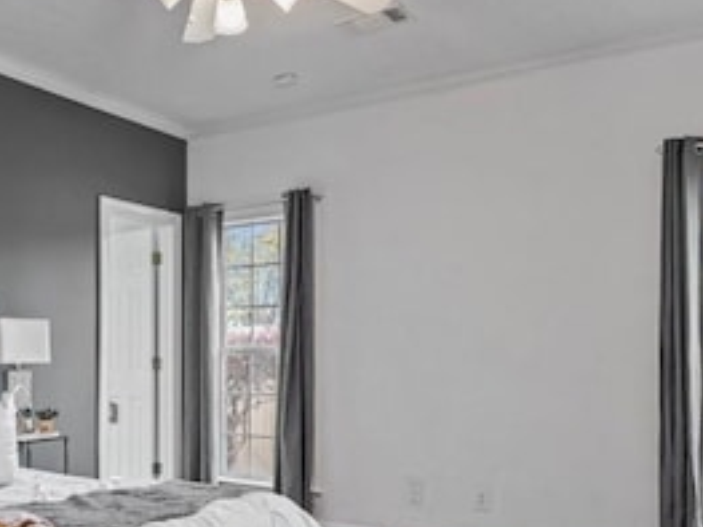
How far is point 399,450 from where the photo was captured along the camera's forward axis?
15.9 ft

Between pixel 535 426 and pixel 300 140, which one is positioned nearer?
pixel 535 426

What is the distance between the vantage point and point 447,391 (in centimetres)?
475

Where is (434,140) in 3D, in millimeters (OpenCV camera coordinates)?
(462, -695, 4945)

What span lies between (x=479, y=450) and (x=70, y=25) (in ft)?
10.2

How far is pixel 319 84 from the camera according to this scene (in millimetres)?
4925

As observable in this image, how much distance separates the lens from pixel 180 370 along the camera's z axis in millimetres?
5560

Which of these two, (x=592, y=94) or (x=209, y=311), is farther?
(x=209, y=311)

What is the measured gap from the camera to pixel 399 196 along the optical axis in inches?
198

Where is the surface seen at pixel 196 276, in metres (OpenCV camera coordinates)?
(-1.09, 0.11, 5.56)

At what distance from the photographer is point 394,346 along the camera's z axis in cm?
495

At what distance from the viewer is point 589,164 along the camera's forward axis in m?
4.51

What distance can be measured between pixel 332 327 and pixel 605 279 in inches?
65.2

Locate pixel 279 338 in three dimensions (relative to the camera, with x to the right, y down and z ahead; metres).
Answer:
(-0.48, 0.50, 5.24)

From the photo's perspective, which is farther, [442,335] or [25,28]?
[442,335]

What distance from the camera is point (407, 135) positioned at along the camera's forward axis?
5.03m

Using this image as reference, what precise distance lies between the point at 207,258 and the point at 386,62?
1813 mm

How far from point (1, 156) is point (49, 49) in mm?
636

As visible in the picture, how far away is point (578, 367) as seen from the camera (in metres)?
4.42

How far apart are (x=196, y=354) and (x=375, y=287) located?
139 centimetres

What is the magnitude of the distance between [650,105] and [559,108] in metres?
0.45
